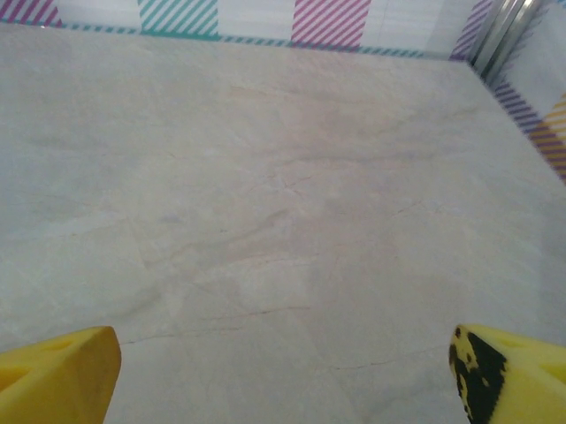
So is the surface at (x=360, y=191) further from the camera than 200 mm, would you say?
Yep.
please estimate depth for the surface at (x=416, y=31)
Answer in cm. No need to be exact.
43 cm.
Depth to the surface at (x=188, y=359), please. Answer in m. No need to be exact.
0.17 m.
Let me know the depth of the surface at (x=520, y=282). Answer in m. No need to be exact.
0.22 m.
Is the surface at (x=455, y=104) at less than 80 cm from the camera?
Yep.
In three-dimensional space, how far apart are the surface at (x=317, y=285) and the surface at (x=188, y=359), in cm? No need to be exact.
8 cm.
